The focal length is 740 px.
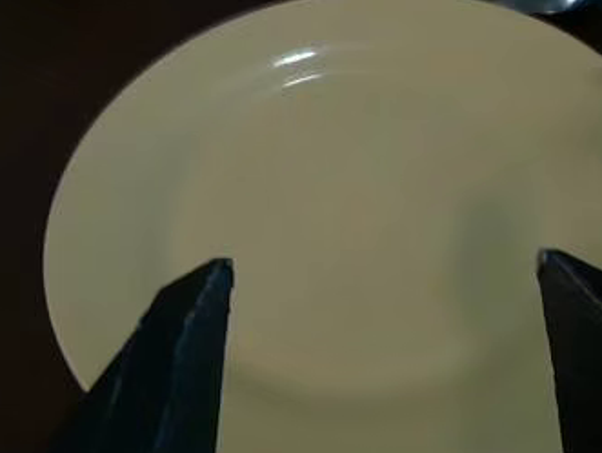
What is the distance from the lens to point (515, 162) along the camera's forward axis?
0.803 feet

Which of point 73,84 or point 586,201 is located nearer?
point 586,201

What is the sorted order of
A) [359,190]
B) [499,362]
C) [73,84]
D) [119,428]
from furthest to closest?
1. [73,84]
2. [359,190]
3. [499,362]
4. [119,428]

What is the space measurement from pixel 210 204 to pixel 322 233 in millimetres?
42

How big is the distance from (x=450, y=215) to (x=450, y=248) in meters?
0.013

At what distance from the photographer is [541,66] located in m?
0.263

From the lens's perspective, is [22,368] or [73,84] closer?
[22,368]

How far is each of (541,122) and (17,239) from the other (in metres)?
0.186

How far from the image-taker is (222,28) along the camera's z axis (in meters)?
0.291

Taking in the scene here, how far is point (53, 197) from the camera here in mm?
271

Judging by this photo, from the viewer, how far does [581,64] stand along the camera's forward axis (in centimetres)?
25.8

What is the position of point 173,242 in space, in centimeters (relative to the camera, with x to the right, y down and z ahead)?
(-4.1, 0.5, 24.3)

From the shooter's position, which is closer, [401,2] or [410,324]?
[410,324]

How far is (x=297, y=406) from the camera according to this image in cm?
20.3

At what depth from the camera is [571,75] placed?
25.7cm

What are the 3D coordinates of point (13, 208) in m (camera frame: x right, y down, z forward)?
(-0.104, -0.007, 0.270)

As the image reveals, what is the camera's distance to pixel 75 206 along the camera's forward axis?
0.823 ft

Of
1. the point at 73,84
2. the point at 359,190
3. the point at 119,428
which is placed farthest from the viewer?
the point at 73,84

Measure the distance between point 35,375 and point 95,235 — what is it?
4.7cm

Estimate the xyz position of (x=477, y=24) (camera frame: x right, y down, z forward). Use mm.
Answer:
(68, -78, 278)

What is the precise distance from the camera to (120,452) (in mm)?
70

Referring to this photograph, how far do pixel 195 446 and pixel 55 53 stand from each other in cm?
28.2
